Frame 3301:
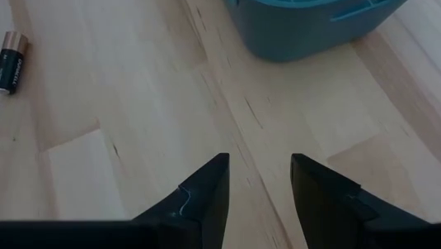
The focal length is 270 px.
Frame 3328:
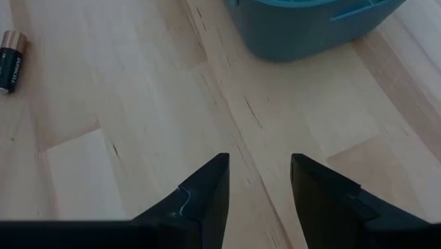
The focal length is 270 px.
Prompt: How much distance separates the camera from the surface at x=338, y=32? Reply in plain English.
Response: Judging by eye, the surface at x=338, y=32 is 17.4 centimeters from the camera.

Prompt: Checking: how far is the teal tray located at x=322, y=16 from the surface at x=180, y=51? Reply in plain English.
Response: The Euclidean distance from the teal tray located at x=322, y=16 to the surface at x=180, y=51 measures 11.4 centimeters.

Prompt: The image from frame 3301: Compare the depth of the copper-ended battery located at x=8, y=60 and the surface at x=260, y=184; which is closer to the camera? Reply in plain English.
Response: Of the copper-ended battery located at x=8, y=60 and the surface at x=260, y=184, the one in front from the camera's view is the surface at x=260, y=184.

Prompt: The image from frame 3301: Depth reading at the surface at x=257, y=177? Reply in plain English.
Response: The surface at x=257, y=177 appears at a camera distance of 18.2 centimeters.

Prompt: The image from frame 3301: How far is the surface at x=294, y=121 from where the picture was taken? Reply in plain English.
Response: The distance between the camera and the surface at x=294, y=121 comes out to 19.2 centimeters.

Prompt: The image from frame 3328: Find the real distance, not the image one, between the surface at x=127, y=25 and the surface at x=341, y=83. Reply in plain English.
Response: From the surface at x=127, y=25 to the surface at x=341, y=83 it is 17.9 centimeters.

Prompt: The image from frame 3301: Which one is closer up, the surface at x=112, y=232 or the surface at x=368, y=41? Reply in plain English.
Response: Checking the surface at x=112, y=232 against the surface at x=368, y=41, the one with less depth is the surface at x=112, y=232.

